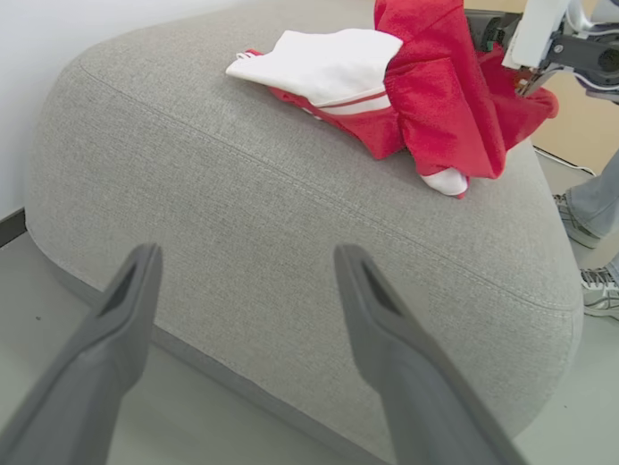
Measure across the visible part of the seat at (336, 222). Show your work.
Physical span ≈ 51.0 cm
Endpoints: (90, 48), (560, 381)
Span in the image = √((560 − 90)² + (381 − 48)²) = 576 px
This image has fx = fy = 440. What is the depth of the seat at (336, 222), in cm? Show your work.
Distance from the camera = focal length × physical span / span in the image = 440 × 51.0 / 576 = 39.0 cm
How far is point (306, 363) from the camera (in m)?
0.391
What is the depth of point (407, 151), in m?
0.390
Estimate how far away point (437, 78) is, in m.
0.329
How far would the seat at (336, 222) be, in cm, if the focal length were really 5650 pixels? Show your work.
Distance from the camera = focal length × physical span / span in the image = 5650 × 51.0 / 576 = 500.3 cm
